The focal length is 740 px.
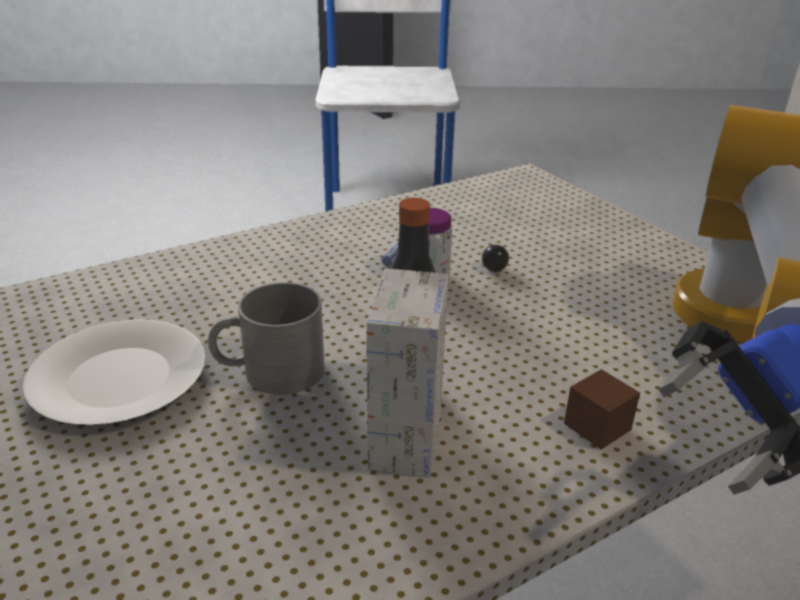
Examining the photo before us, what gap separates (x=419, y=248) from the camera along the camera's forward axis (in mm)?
730

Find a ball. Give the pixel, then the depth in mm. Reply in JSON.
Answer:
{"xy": [495, 258], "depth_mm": 1052}

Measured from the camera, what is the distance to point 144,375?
0.852 m

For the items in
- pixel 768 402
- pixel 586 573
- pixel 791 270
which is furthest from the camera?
pixel 586 573

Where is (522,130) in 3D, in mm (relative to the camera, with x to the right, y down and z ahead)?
(563, -779, 3423)

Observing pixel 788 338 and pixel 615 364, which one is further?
pixel 615 364

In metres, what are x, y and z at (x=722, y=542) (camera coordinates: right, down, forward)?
(0.616, 0.463, 1.422)

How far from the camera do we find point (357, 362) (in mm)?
887

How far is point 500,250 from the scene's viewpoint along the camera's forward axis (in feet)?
3.460

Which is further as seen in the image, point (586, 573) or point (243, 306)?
point (586, 573)

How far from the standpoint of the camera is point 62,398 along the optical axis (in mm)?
810

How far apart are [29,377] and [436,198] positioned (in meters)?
0.717

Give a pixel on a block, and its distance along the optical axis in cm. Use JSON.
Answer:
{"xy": [601, 408], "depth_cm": 74.6}

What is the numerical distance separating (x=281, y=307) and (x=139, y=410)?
0.196 meters

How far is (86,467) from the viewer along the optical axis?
733 millimetres

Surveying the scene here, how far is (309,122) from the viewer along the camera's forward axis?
3.471 meters

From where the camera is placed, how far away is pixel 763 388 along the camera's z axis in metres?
0.623

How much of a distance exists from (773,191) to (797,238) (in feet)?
0.202

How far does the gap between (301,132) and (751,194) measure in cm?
276.1
